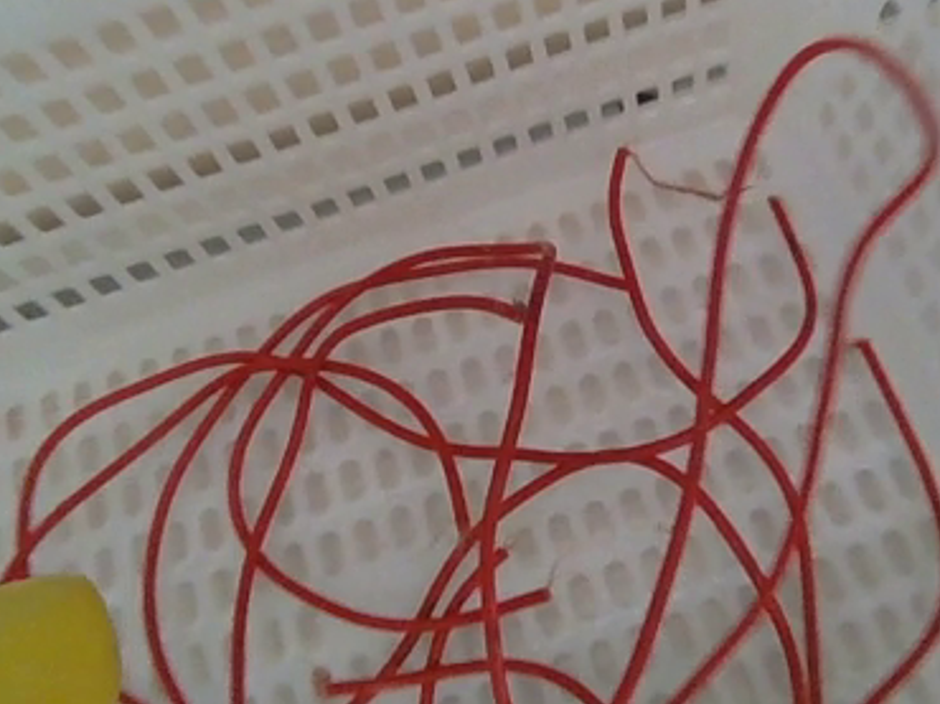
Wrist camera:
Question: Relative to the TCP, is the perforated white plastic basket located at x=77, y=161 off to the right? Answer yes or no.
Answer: No

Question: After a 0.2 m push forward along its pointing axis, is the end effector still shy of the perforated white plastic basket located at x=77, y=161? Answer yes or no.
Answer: No

